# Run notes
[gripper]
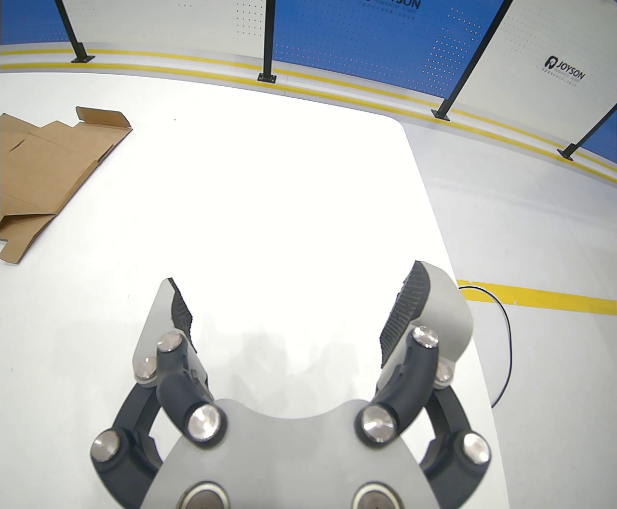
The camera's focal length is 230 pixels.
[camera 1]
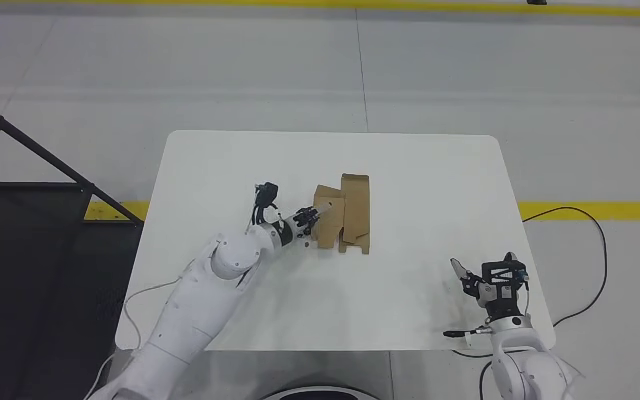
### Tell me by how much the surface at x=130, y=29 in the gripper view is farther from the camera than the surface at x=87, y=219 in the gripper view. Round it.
104 cm

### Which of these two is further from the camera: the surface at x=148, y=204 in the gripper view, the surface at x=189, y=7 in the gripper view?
the surface at x=189, y=7 in the gripper view

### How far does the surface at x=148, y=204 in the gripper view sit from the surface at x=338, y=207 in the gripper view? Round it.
22 cm

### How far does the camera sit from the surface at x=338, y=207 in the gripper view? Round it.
29 cm

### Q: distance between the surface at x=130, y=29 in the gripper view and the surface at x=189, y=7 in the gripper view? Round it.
39 cm

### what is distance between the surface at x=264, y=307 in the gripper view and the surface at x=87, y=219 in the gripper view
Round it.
21 cm

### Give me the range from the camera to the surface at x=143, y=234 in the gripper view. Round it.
24 cm

